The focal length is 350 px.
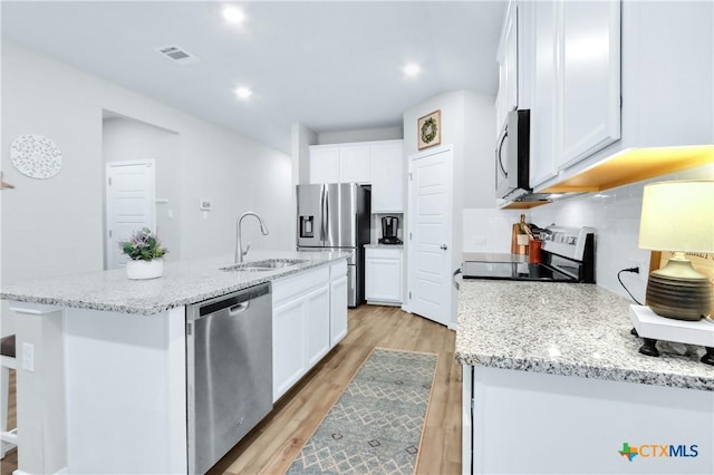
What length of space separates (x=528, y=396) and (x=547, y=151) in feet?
2.74

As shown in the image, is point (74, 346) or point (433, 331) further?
point (433, 331)

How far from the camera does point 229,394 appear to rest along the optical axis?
5.27 feet

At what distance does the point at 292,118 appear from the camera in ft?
15.5

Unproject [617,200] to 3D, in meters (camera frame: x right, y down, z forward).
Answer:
(1.06, -0.15, 1.42)

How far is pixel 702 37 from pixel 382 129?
4.80 metres

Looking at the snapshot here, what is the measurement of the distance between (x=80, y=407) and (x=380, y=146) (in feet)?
13.9

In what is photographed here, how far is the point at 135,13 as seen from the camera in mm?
2395

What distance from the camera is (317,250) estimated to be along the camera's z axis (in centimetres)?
475

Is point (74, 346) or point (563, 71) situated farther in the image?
point (74, 346)

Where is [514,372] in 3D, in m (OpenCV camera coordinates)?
(0.35, 0.30, 0.78)

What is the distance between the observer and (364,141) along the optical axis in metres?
5.36

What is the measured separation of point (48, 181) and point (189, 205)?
5.21 feet

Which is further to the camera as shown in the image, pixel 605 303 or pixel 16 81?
pixel 16 81

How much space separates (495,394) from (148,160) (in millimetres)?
5021

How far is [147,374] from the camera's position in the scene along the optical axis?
1.35m

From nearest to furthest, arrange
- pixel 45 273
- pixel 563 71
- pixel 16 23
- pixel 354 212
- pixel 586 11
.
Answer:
1. pixel 586 11
2. pixel 563 71
3. pixel 16 23
4. pixel 45 273
5. pixel 354 212

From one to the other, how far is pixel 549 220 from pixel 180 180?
163 inches

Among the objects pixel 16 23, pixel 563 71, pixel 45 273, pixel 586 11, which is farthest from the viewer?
pixel 45 273

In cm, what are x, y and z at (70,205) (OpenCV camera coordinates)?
(-265, -29, 322)

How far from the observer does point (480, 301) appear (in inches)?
52.2

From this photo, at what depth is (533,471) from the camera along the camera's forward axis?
77cm

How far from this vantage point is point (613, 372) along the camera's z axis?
2.23ft
